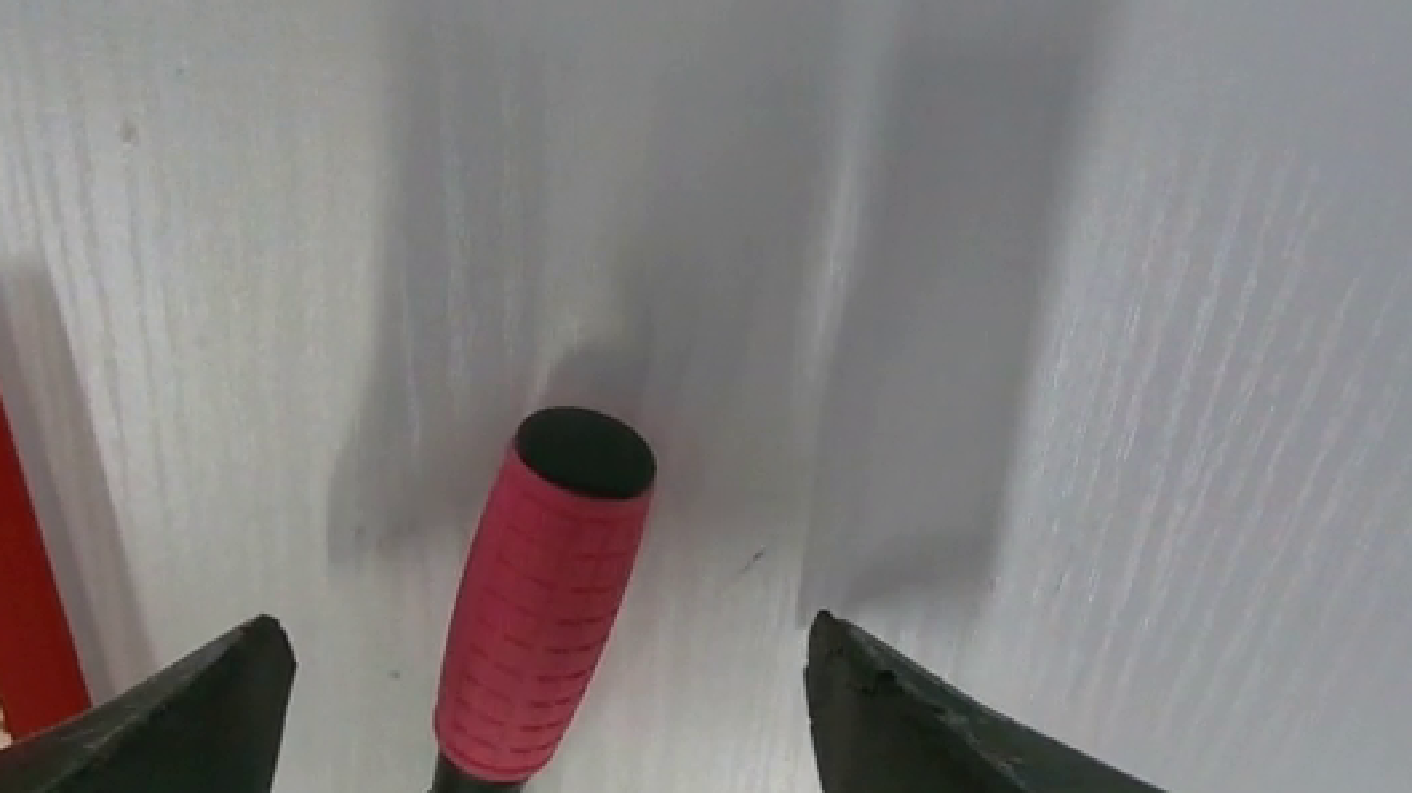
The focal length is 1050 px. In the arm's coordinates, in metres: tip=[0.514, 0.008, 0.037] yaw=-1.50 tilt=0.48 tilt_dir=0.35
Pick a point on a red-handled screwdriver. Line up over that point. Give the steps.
Red-handled screwdriver: pixel (553, 546)
Spot straight below the gripper: (547, 641)
Gap right in the image: about 0.001 m
Gap up in the image: about 0.019 m
Image right, in the arm's axes = (cos(yaw), sin(yaw)) = (cos(-1.50), sin(-1.50)) = (0.071, -0.997)
Image up, in the arm's axes = (-sin(yaw), cos(yaw)) = (0.997, 0.071)
Move = gap right * image right + gap up * image up = 0.001 * (0.071, -0.997) + 0.019 * (0.997, 0.071) = (0.019, 0.000) m
Goal = tip + move = (0.514, 0.008) + (0.019, 0.000) = (0.533, 0.008) m
Length of the move = sqrt(0.019^2 + 0.000^2) = 0.019 m
Lined up already (within 0.02 m)? 0.019 < 0.02, so yes
